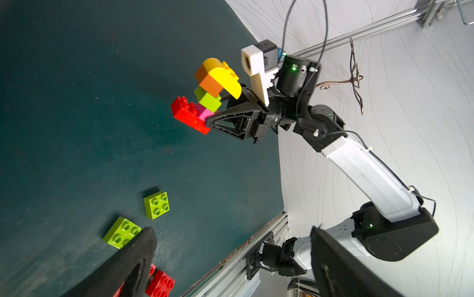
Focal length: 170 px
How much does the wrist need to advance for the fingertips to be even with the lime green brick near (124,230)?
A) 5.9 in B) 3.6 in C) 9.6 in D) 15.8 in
B
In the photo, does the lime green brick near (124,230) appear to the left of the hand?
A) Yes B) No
A
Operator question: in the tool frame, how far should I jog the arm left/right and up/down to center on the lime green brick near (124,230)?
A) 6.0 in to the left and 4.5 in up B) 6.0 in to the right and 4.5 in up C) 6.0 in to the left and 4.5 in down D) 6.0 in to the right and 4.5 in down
C
